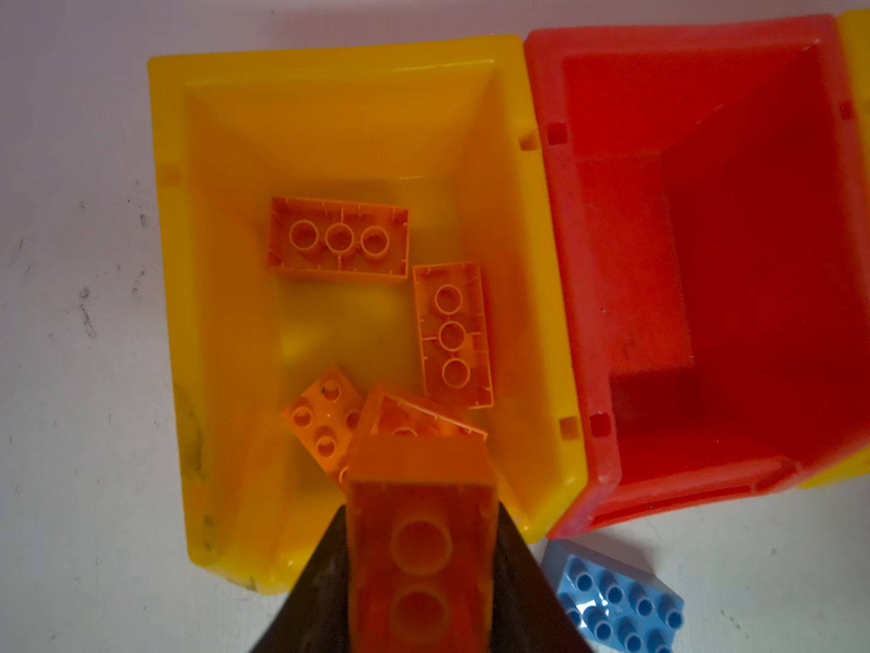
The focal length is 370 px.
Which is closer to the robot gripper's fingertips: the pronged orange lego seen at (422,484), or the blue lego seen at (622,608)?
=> the pronged orange lego
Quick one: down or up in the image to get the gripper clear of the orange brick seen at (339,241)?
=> down
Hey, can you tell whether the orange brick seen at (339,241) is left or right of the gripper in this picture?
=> left
